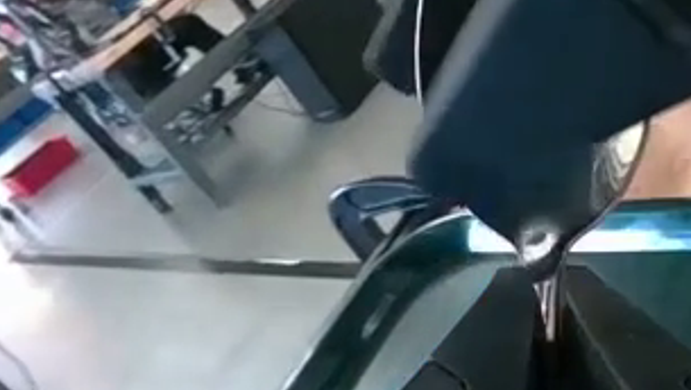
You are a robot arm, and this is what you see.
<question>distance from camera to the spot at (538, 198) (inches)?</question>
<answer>3.8 in</answer>
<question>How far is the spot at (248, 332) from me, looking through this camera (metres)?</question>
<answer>2.589 m</answer>
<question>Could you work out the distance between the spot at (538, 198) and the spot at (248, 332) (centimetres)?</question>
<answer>255.6 cm</answer>
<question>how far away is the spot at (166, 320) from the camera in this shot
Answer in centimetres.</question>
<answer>308.4 cm</answer>
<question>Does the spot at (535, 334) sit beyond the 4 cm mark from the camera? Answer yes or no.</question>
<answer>yes</answer>
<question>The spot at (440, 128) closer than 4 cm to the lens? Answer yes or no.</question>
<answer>no</answer>
